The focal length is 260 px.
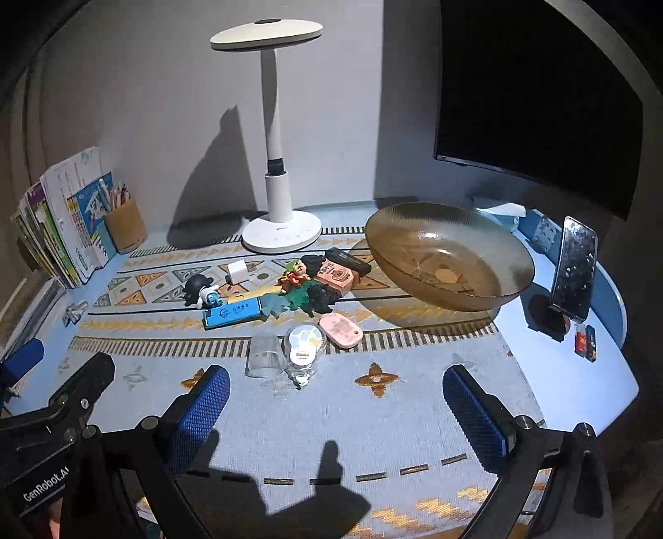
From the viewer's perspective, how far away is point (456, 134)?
1.195 ft

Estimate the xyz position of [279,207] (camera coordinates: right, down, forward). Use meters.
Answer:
(-0.106, -0.171, 0.476)

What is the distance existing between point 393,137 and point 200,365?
1.781ft

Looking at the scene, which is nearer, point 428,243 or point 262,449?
point 262,449

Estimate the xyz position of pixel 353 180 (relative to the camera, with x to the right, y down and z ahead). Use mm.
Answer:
(44, -252, 525)

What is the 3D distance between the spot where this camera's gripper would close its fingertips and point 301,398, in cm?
13.6

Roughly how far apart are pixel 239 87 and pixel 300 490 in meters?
0.634

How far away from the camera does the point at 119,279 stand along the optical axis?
40.0 centimetres

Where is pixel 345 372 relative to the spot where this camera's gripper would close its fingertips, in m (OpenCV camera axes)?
(0.012, 0.047, 0.135)

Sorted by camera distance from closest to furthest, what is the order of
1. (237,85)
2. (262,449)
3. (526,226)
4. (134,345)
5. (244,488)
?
(244,488) → (262,449) → (134,345) → (237,85) → (526,226)

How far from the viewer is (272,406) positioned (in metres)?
0.234

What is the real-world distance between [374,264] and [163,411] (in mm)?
370

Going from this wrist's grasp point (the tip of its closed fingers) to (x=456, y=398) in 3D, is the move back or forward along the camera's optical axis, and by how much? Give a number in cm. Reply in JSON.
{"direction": "back", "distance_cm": 3.7}

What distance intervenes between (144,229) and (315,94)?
20.72 inches

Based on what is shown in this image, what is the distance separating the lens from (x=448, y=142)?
1.238 ft

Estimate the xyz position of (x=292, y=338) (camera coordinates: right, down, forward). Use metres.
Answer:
(-0.047, 0.049, 0.281)

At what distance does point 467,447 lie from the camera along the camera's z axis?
0.622ft

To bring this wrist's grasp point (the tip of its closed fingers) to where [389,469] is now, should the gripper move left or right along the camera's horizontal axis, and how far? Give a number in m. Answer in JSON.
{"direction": "right", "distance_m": 0.048}

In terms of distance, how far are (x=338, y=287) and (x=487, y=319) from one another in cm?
21.9

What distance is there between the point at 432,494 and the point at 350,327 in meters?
0.205

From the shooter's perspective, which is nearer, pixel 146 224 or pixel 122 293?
pixel 122 293

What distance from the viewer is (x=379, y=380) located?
10.07 inches

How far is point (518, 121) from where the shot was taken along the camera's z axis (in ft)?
1.064

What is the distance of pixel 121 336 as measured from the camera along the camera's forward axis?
28.9 cm

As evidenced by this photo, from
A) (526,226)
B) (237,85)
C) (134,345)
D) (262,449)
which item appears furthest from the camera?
(526,226)

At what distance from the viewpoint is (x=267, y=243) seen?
0.438 meters

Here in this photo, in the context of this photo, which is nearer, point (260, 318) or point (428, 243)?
point (260, 318)
